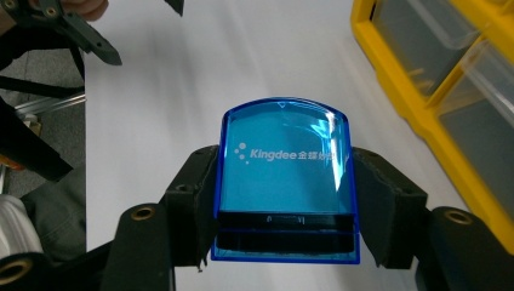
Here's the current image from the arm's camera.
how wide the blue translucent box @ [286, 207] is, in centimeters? 4.3 cm.
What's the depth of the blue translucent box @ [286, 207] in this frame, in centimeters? 8.0 cm.
